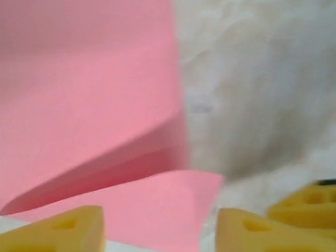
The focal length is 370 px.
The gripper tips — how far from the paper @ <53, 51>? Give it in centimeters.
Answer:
7.6
